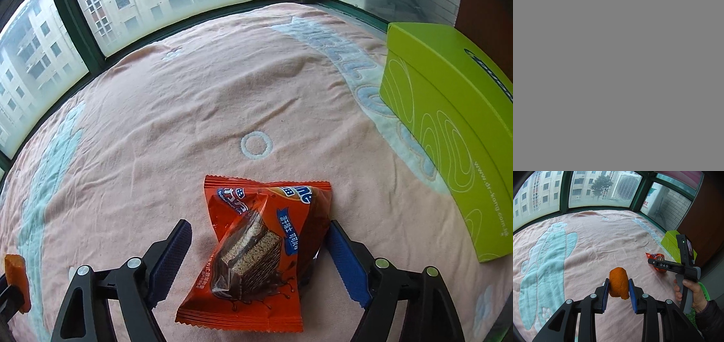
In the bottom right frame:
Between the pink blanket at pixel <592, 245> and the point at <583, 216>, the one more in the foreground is the pink blanket at pixel <592, 245>.
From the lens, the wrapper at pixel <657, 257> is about 269 mm away.
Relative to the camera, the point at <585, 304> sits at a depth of 62 mm.
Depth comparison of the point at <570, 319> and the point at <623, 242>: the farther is the point at <623, 242>.
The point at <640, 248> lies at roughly 313 mm from the camera.
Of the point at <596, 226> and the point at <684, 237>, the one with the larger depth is the point at <596, 226>.
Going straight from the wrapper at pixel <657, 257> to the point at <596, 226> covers 281 mm.
